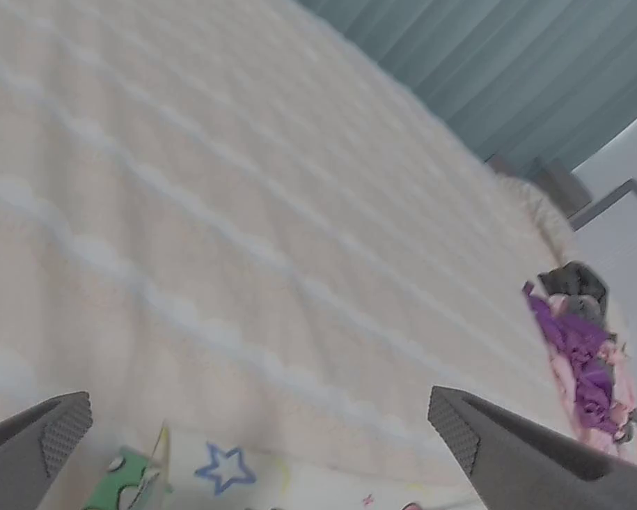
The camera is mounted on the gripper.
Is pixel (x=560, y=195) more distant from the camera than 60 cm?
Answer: yes
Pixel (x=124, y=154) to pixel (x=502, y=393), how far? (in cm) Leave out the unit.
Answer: 44.8
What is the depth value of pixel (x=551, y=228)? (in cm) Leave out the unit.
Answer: 115.0
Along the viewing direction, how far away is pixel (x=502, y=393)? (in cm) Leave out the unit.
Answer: 39.3
